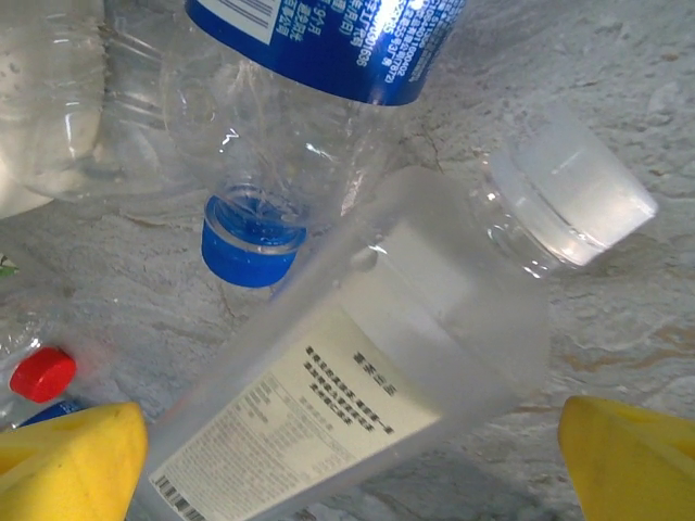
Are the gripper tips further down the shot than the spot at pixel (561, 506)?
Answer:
no
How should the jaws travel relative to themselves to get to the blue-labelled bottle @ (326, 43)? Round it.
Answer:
left 1 cm, up 7 cm, forward 2 cm
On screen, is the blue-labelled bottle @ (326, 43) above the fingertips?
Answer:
yes
